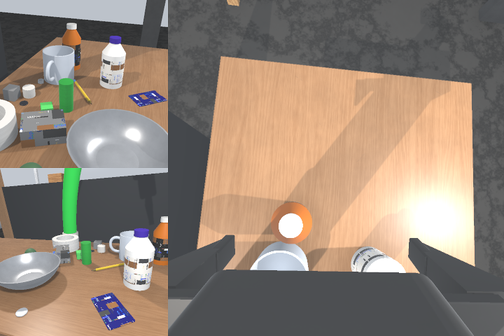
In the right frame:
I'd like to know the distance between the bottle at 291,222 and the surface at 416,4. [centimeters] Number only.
164.8
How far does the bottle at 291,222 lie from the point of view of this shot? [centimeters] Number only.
31.4
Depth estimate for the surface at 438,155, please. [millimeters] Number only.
508
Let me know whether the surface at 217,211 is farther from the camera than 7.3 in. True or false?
true
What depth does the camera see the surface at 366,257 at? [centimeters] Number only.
40.3
